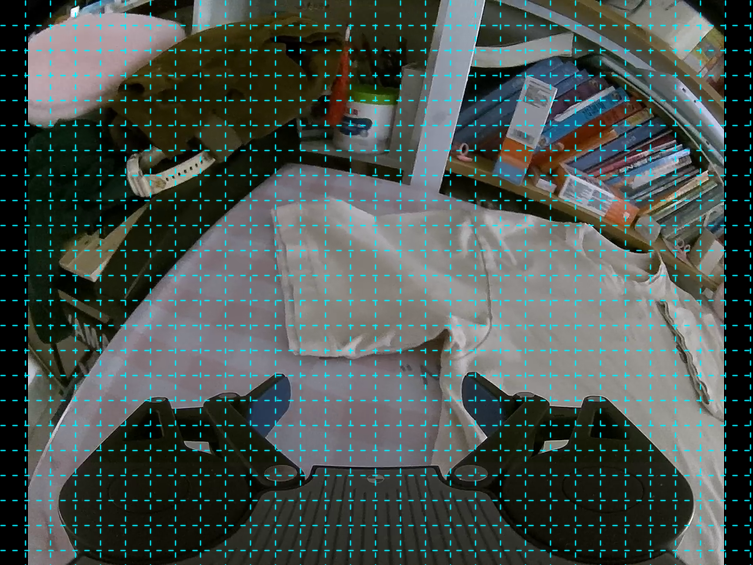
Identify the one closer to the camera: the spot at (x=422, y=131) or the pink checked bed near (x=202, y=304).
the pink checked bed near (x=202, y=304)
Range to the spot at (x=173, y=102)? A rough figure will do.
22 centimeters
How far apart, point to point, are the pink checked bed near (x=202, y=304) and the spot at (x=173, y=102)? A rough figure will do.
20 centimeters
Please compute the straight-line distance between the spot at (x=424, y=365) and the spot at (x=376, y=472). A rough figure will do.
15 centimeters
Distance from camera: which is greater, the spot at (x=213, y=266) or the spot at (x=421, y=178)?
the spot at (x=421, y=178)
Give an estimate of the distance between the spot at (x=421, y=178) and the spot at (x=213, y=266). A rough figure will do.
27 centimeters
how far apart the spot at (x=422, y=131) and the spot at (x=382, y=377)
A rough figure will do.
29 centimeters
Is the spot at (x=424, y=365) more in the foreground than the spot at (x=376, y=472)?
nope
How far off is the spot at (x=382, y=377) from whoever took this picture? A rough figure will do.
20 centimeters
